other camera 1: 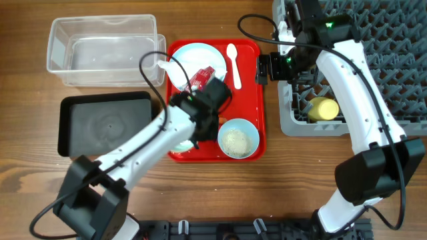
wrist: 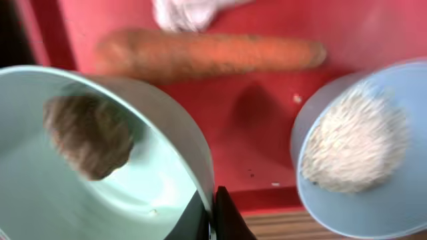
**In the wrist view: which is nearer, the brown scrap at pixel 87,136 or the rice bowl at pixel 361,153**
the brown scrap

